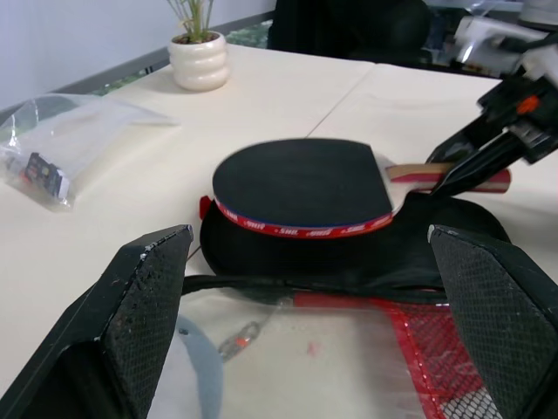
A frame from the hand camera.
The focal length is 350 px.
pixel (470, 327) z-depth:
0.08 m
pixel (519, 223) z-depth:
0.31 m
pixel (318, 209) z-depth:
0.27 m
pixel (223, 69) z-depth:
0.58 m
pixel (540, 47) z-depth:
0.22 m
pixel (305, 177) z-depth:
0.29 m
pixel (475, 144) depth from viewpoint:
0.28 m
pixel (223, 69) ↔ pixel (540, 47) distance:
0.46 m
